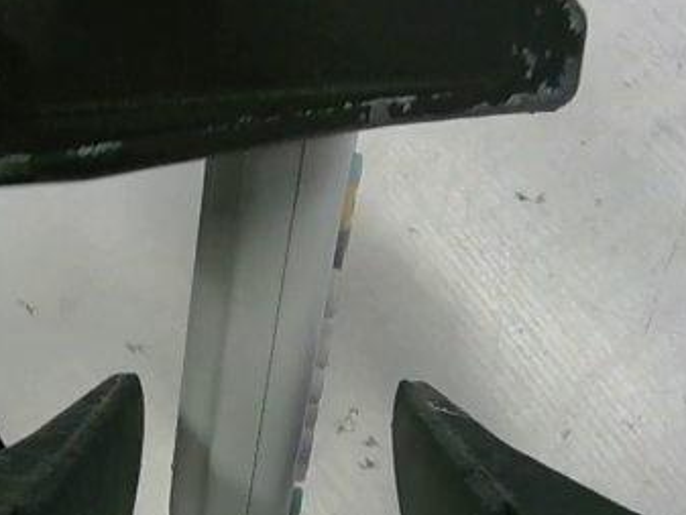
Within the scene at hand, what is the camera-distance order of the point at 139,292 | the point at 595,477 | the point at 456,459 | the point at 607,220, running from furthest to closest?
the point at 139,292, the point at 607,220, the point at 595,477, the point at 456,459

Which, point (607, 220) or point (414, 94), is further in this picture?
point (607, 220)

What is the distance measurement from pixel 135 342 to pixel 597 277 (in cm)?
16.9

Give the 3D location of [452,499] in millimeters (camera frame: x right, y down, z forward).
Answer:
(14, 32, 105)

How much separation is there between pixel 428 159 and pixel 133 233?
11.9 cm

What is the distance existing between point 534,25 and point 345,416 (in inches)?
7.82

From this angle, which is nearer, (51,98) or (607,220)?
(51,98)

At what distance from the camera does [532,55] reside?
10.0cm

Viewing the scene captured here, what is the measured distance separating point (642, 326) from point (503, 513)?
0.200 meters

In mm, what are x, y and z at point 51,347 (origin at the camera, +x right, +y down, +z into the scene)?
(-115, 35, 309)

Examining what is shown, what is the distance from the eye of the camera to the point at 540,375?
27.0 cm

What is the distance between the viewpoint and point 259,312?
111 millimetres

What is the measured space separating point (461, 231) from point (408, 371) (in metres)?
0.054

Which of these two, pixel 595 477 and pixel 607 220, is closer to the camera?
pixel 595 477

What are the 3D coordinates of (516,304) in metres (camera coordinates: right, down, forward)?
(0.059, 0.016, 0.279)

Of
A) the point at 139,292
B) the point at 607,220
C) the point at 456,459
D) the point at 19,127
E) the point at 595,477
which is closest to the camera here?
the point at 19,127

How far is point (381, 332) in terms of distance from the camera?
285 millimetres

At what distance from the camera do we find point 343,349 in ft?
0.938

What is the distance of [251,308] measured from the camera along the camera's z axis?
111mm

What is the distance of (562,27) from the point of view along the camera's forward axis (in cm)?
10.1

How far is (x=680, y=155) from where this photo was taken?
0.283m

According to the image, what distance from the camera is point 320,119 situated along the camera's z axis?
0.091 metres

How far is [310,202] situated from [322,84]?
2.1cm
